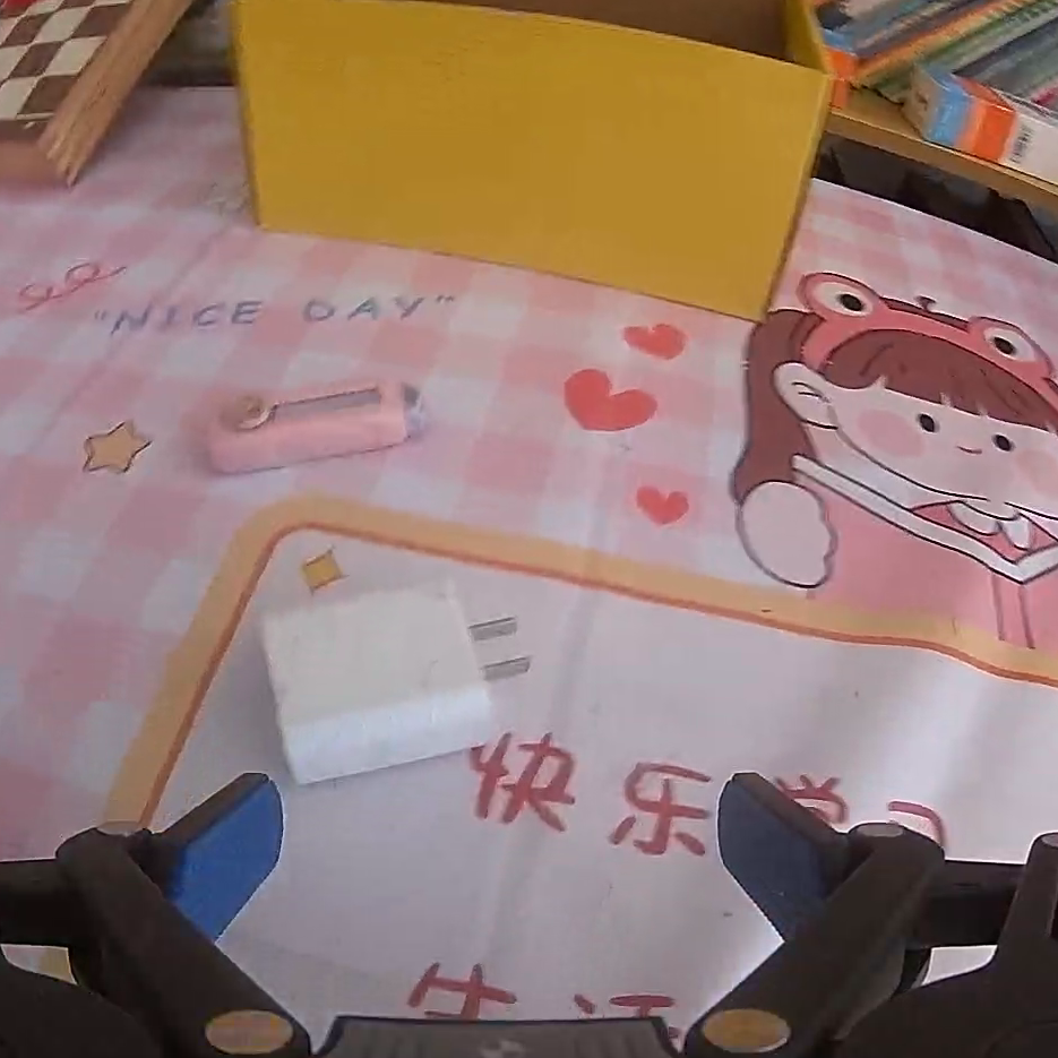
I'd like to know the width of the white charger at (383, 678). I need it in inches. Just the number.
2.0

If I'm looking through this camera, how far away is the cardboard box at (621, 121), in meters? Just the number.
0.282

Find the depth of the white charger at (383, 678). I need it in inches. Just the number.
7.8

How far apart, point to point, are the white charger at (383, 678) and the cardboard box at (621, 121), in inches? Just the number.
8.9

